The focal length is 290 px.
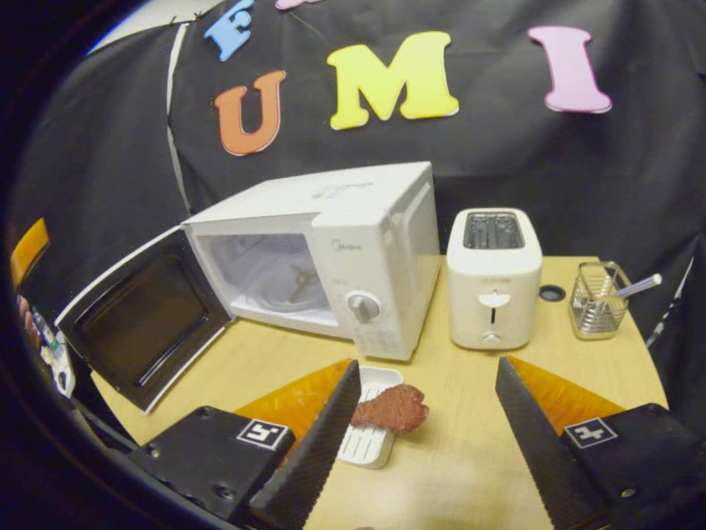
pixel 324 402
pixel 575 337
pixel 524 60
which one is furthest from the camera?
pixel 524 60

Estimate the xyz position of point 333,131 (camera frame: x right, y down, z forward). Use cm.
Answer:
(-7.1, -40.9, 69.2)

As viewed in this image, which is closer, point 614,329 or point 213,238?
point 614,329

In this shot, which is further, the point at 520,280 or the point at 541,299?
the point at 541,299

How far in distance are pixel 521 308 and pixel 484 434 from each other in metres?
0.190

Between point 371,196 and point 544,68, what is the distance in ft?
1.849

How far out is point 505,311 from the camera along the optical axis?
0.312 metres

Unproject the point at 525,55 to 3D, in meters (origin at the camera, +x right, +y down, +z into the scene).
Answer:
(0.355, -0.554, 0.378)

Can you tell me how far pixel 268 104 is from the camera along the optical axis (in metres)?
0.699

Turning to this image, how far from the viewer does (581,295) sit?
0.318m

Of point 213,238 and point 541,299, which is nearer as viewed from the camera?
point 541,299

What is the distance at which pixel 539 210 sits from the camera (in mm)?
565

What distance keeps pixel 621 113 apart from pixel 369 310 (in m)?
0.738

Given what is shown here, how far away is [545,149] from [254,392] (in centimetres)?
81.0

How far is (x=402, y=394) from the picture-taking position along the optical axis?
255 millimetres

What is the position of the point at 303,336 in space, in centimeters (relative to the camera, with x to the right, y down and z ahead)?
(-9.5, 14.8, 50.3)

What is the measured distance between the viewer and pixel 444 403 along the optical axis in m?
0.311

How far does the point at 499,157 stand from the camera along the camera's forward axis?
1.806ft

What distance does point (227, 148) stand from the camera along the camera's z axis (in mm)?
837

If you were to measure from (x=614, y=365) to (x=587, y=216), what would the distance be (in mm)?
457

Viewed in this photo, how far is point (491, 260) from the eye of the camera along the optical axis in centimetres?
31.2

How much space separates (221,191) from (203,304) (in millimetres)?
617

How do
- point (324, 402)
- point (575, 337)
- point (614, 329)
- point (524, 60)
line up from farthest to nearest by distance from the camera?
point (524, 60) > point (575, 337) > point (614, 329) > point (324, 402)
